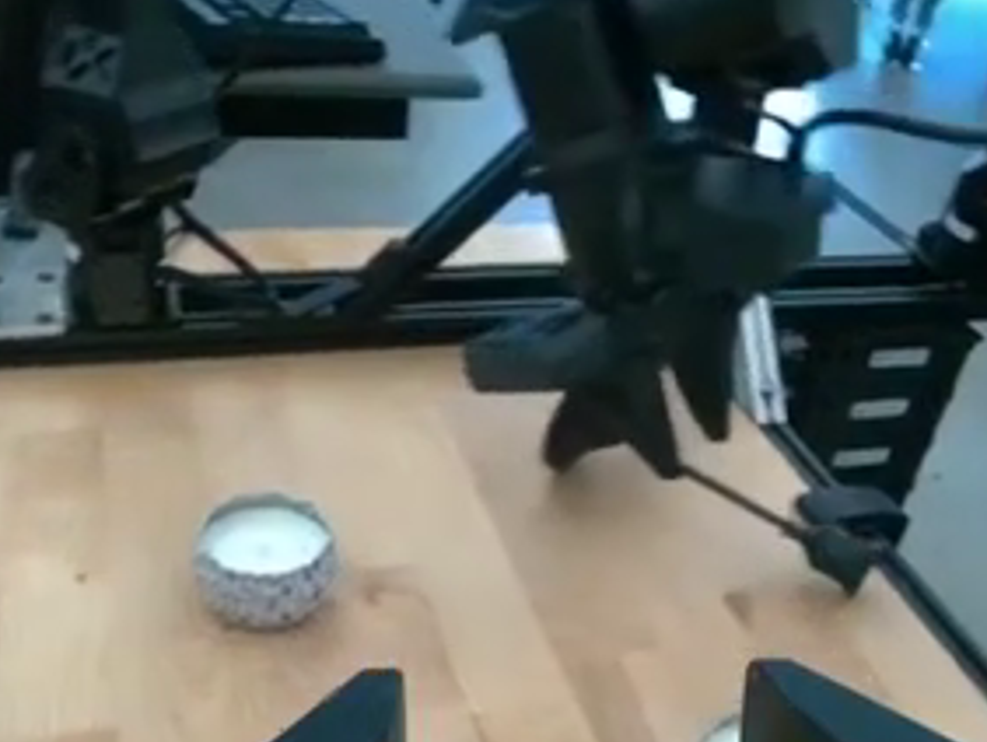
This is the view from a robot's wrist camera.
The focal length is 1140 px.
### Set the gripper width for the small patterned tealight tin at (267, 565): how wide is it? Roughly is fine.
About 6 cm across.

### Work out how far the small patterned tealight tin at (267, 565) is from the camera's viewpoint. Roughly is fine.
It's roughly 48 cm from the lens.

